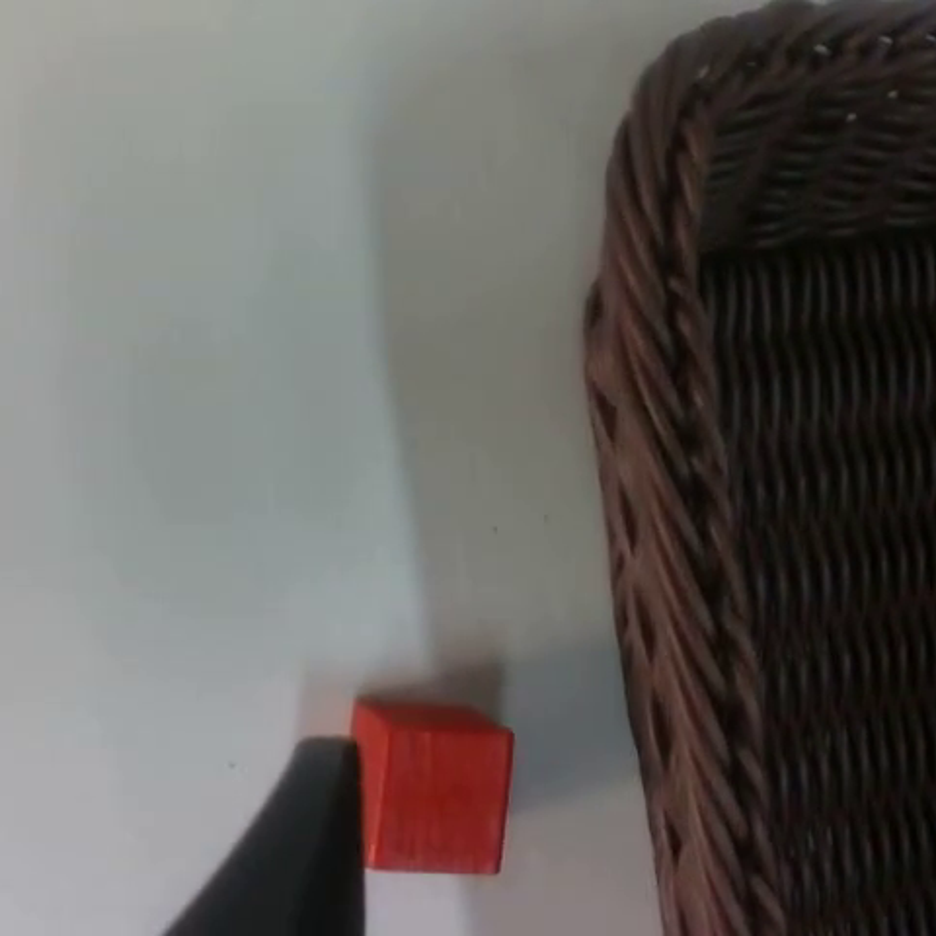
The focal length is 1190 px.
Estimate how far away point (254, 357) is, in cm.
25.5
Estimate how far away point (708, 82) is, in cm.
21.5
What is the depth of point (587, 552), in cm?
27.8
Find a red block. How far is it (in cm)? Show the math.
Pixel: (437, 761)
Endpoints: (423, 870), (434, 707)
Span in pixels = √((434 − 423)² + (870 − 707)²) = 163 px
True span ≈ 3.4 cm
Depth = focal length × true span / span in pixels = 1190 × 3.4 / 163 = 24.8 cm
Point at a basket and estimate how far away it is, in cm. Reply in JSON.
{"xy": [802, 307], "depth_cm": 28.2}
